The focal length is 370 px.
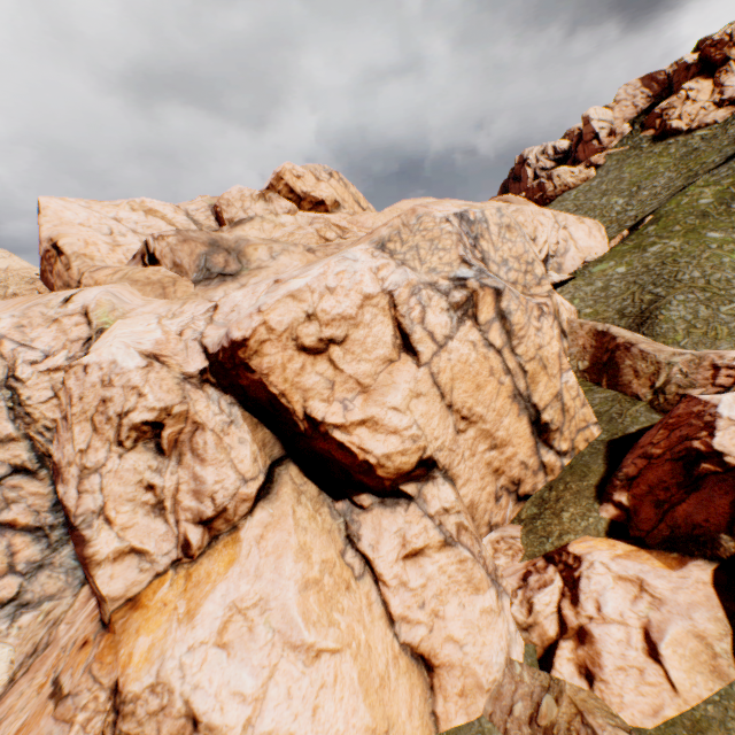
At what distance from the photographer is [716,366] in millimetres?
19578

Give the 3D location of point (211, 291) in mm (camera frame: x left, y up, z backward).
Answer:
(8833, 4335, -20859)

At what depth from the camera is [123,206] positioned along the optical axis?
107ft

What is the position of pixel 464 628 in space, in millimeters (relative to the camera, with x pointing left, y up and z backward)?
(-3437, -9253, -13016)

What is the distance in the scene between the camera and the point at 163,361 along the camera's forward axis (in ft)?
49.5

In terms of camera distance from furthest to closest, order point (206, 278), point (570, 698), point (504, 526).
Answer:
point (206, 278) > point (504, 526) > point (570, 698)

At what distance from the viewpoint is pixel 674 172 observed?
52.6 meters

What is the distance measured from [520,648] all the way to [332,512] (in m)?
8.35

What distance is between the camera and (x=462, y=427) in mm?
15766

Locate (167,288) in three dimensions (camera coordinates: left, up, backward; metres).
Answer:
(11.92, 4.68, -21.86)

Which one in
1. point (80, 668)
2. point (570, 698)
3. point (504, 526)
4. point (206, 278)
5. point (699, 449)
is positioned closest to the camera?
point (570, 698)

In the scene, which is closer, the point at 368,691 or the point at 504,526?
the point at 368,691

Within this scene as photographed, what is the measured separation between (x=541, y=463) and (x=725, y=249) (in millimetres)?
25039

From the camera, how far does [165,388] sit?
14.2m

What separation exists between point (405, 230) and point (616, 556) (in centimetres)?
1639

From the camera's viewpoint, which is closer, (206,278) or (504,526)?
(504,526)

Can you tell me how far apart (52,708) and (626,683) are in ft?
56.9

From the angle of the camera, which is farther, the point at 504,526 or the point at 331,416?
the point at 504,526

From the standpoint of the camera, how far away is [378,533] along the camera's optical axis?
46.8 ft

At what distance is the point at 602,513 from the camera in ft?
54.7

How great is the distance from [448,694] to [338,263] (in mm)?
16170

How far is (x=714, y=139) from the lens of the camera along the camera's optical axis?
53.6 m

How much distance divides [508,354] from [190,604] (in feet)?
51.3
